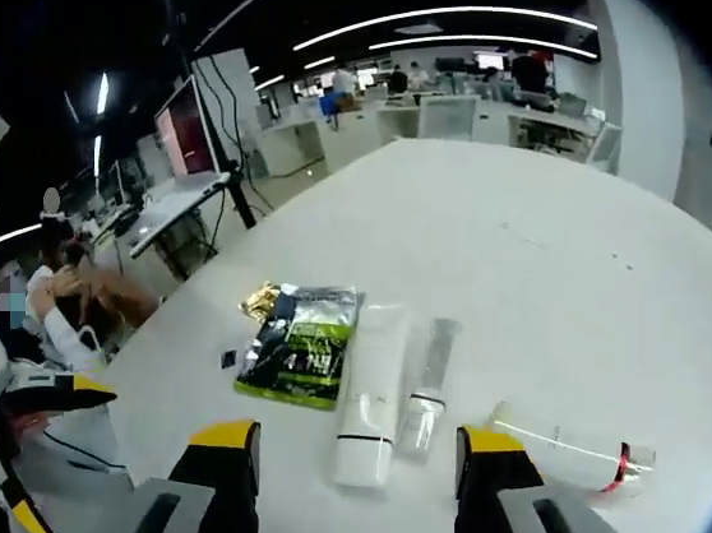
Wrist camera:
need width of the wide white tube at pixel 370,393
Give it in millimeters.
45 mm
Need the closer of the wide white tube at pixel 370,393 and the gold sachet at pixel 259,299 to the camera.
The wide white tube
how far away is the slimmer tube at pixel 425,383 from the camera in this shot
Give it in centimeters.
19.8 cm
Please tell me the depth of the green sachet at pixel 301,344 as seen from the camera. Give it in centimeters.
28.8 cm
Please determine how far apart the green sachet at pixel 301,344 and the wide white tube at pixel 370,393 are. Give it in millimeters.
110 mm
